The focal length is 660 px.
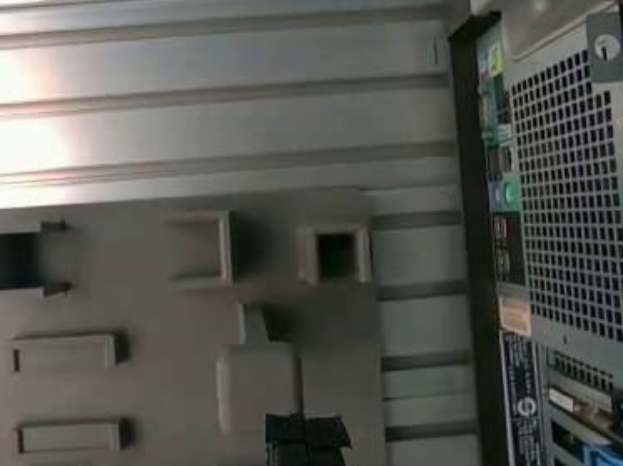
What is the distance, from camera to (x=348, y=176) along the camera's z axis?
37.6 cm

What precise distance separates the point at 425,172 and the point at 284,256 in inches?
3.66

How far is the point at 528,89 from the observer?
0.306m

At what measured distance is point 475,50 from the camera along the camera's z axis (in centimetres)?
36.1

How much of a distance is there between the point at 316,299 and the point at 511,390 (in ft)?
0.378

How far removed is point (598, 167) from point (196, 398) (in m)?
0.232

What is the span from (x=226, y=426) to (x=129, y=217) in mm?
165

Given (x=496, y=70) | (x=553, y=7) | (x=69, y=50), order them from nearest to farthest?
(x=553, y=7)
(x=496, y=70)
(x=69, y=50)

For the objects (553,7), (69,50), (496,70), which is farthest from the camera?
(69,50)

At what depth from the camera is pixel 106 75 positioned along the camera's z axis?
0.362 meters

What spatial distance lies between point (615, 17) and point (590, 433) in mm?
185

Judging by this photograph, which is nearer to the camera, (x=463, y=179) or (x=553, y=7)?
(x=553, y=7)

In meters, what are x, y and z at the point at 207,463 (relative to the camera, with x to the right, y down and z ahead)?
(-0.057, 0.125, 0.365)

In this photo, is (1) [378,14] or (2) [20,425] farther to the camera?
(1) [378,14]

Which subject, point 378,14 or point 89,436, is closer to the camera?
point 89,436

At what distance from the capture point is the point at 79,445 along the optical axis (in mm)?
349

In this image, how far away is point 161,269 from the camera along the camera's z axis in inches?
14.17

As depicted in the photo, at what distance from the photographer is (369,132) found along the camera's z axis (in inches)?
14.83

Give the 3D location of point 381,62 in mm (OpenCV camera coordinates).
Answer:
(40, -97, 376)

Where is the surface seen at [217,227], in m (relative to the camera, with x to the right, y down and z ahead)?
(-0.051, -0.003, 0.361)

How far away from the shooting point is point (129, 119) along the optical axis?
364 mm

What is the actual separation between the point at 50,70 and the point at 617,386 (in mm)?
317

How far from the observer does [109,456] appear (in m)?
0.359
